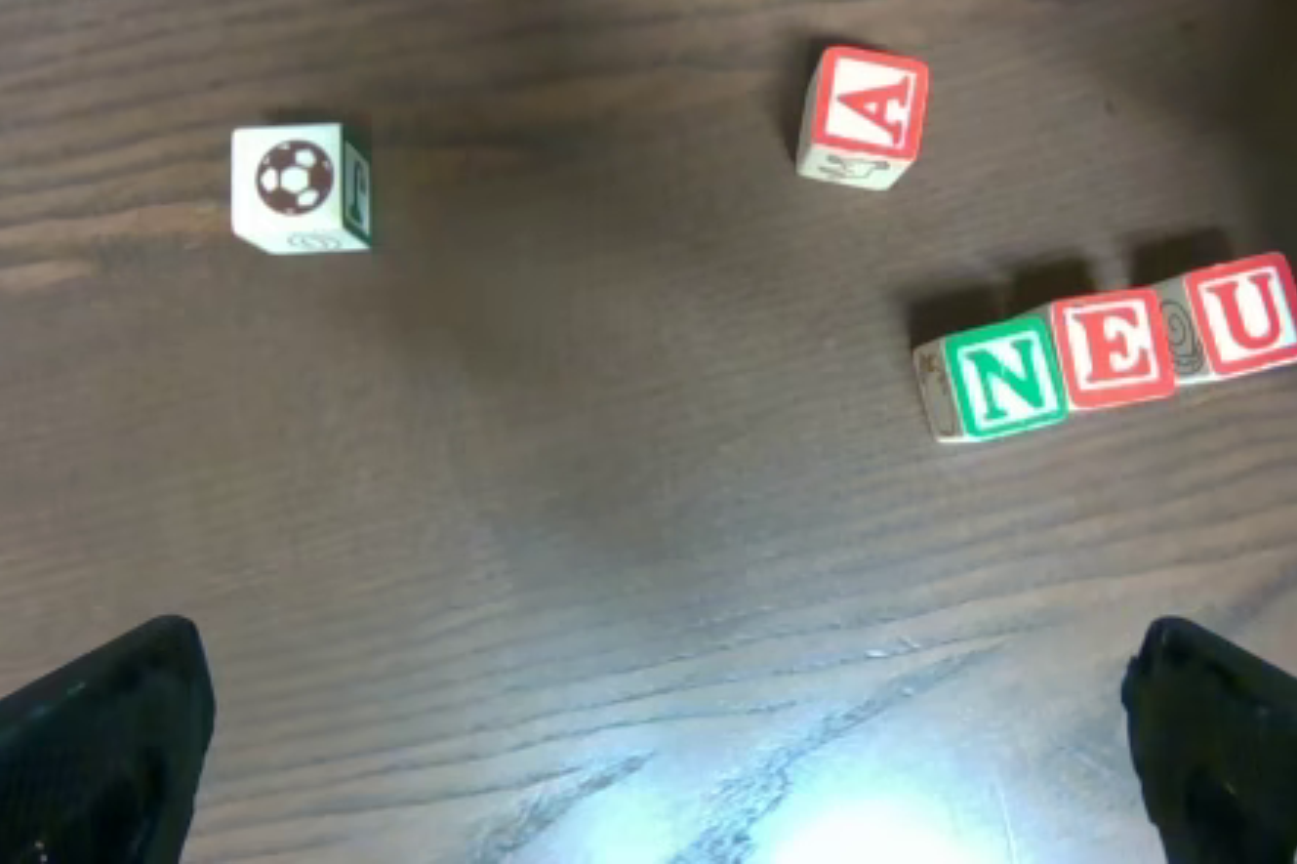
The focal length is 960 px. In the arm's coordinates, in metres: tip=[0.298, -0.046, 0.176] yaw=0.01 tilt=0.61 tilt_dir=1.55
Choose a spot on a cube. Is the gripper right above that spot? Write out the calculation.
Cube: pixel (865, 112)
Going straight down, the gripper lands at: (642, 553)
Gap right in the picture ≈ 0.059 m
Gap up in the picture ≈ 0.121 m
Picture right, in the arm's axes = (cos(yaw), sin(yaw)) = (cos(0.01), sin(0.01)) = (1.000, 0.010)
Picture up, in the arm's axes = (-sin(yaw), cos(yaw)) = (-0.010, 1.000)
Move = gap right * picture right + gap up * picture up = 0.059 * (1.000, 0.010) + 0.121 * (-0.010, 1.000) = (0.058, 0.122) m
Goal = tip + move = (0.298, -0.046) + (0.058, 0.122) = (0.356, 0.076) m
Length of the move = sqrt(0.058^2 + 0.122^2) = 0.135 m
Lined up (within 0.02 m)? 0.135 >= 0.02, so no
